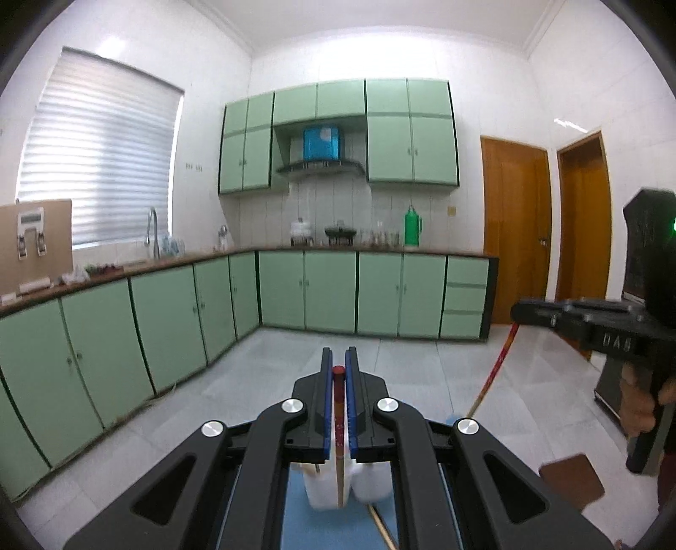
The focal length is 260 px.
Question: Work out how far pixel 349,101 is from the camera's viewpoint. [m] Format: JSON
Answer: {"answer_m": 1.92}

Question: In the actual world, pixel 400,303 is how far from pixel 414,316, in m? Format: JSON
Answer: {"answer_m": 0.17}

Question: How distant is pixel 292,208 from pixel 320,235, in m? Format: JSON
Answer: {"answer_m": 0.44}

